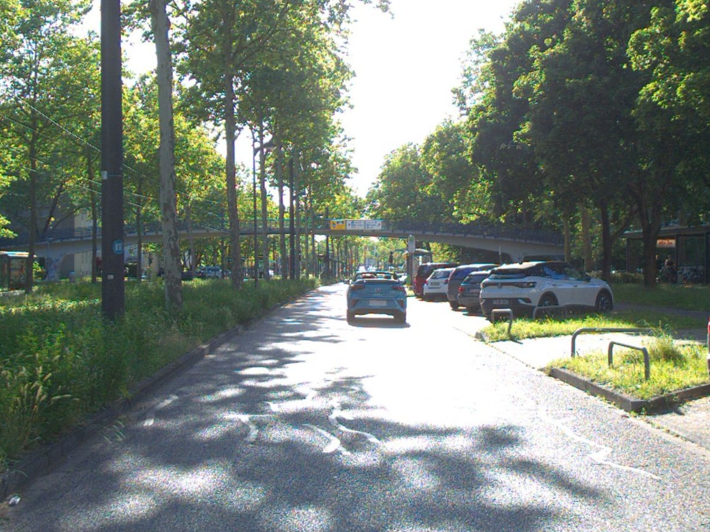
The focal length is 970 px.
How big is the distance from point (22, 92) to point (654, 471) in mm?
40298

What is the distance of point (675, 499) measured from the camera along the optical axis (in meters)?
6.63

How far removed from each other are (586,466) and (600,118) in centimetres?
2534

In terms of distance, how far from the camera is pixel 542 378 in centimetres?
1408

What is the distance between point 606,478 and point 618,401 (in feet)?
13.9

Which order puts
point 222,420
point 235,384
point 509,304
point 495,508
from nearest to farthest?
1. point 495,508
2. point 222,420
3. point 235,384
4. point 509,304

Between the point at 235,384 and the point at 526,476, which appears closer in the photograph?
the point at 526,476

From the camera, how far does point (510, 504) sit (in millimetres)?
6446

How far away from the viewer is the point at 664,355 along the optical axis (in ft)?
45.0

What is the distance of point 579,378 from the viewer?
13.2m

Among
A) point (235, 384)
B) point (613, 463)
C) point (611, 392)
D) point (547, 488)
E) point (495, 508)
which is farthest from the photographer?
point (235, 384)

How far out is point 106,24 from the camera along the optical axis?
550 inches

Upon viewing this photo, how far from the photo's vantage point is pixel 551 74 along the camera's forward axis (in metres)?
33.7

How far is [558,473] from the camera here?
24.7 feet

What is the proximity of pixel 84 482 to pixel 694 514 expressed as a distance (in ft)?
13.7

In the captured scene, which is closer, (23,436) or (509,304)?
(23,436)

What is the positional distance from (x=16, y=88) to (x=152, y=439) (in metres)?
37.8

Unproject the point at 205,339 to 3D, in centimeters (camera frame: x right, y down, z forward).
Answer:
(-276, 129, 1783)

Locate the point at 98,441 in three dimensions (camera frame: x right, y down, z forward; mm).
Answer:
(-2264, 1479, 8580)

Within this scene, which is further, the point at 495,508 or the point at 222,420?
the point at 222,420

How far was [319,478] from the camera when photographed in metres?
7.17

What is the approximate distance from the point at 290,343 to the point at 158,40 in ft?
21.8

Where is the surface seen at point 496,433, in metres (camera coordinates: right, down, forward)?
(1.35, 1.53, 9.30)
